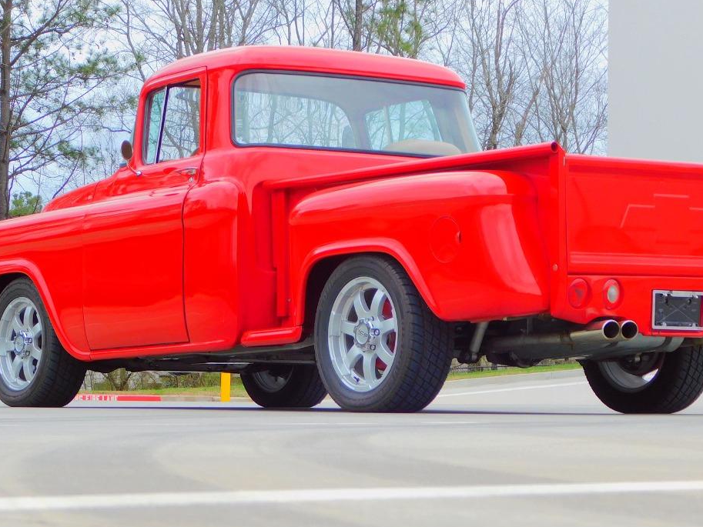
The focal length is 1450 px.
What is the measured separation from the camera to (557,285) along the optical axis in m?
7.40

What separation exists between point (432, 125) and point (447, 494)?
6743 millimetres

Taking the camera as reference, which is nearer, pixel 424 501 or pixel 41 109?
pixel 424 501

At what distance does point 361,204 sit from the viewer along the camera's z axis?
7.99 m

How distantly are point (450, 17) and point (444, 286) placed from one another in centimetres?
3487

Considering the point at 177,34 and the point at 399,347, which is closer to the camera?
the point at 399,347

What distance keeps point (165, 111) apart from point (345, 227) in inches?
103

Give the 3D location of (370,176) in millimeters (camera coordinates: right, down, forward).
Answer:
(108, -488, 8117)

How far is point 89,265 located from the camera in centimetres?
1008

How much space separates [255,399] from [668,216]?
497 cm

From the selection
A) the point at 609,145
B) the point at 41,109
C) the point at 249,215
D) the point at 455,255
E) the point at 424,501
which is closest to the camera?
the point at 424,501

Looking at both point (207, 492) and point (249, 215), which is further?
point (249, 215)

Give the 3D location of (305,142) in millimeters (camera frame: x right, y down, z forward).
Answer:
(-301, -787, 9440)

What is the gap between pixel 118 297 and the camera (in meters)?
9.84

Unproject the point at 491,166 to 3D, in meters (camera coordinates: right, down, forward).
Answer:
(0.74, -0.51, 7.60)

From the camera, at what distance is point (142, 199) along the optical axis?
969cm

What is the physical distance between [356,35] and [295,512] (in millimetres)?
34674

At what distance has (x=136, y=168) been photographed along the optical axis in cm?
1023

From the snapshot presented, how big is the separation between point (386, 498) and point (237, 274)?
213 inches

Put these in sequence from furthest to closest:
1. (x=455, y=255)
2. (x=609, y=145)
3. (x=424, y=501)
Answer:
1. (x=609, y=145)
2. (x=455, y=255)
3. (x=424, y=501)

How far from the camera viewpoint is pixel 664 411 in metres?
9.28

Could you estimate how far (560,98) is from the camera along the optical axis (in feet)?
154

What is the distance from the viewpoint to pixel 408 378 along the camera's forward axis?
785 cm
